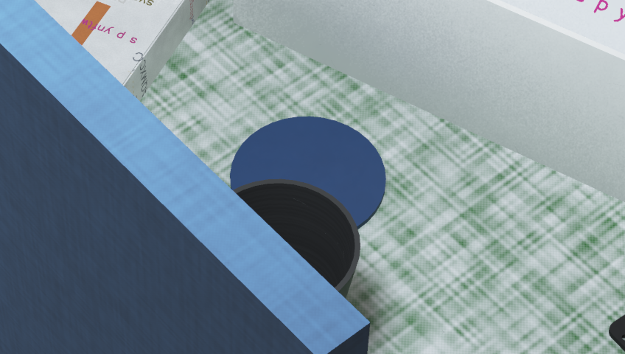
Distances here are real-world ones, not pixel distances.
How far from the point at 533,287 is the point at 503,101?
0.12 meters

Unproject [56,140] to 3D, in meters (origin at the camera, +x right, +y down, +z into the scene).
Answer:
(-0.085, -0.012, 0.621)

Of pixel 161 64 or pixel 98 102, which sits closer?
pixel 98 102

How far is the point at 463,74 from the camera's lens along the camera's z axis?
1.15 m

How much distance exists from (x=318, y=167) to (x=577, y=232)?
0.539 ft

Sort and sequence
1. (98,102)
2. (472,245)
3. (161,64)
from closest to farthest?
(98,102) < (472,245) < (161,64)

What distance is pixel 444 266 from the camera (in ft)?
3.68

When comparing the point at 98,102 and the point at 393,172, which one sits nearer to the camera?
the point at 98,102

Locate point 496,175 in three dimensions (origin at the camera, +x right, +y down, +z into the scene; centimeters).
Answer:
(11.5, -0.1, 116.6)

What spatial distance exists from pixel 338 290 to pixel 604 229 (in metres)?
0.23

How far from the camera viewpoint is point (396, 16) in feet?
3.76

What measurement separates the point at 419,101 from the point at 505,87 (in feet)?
0.24

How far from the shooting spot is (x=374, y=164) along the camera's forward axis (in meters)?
1.16

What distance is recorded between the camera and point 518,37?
3.611 feet

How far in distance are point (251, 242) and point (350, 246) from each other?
45.7 cm

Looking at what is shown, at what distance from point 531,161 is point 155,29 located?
0.25 metres

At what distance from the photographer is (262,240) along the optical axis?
56.8 centimetres

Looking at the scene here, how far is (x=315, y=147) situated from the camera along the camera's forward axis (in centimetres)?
117.0

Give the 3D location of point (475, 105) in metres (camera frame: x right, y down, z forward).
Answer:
(0.102, -0.045, 1.166)

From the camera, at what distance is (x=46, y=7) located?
1.20 meters

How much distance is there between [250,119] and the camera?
1.19 metres

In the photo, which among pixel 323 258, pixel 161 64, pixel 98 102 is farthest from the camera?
pixel 161 64
